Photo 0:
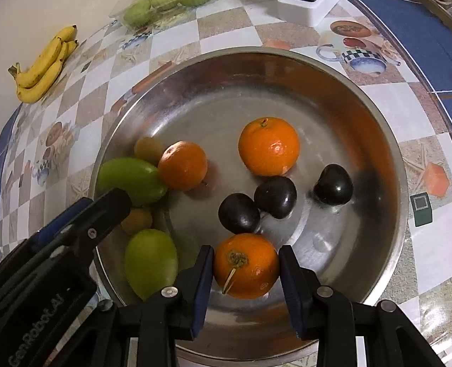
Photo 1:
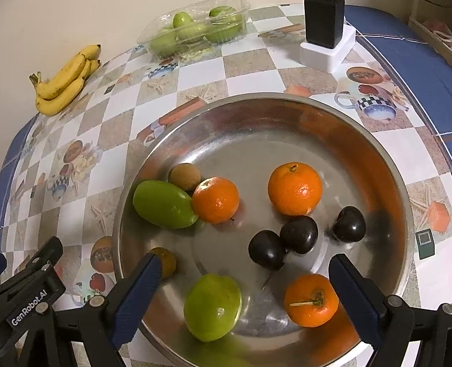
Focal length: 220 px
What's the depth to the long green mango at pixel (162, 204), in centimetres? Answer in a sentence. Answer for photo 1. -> Judging by eye, the long green mango at pixel (162, 204) is 16.6cm from the camera.
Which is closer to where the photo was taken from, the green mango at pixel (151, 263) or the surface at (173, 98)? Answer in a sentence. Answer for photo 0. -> Comparing how far the green mango at pixel (151, 263) and the surface at (173, 98) are from the camera, the nearer is the green mango at pixel (151, 263).
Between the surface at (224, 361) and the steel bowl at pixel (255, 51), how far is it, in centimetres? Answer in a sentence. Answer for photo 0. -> From the steel bowl at pixel (255, 51) to the surface at (224, 361) it is 22.4cm.
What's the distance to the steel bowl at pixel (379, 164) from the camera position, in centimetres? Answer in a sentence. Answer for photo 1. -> The photo places the steel bowl at pixel (379, 164) at a depth of 13.7cm.
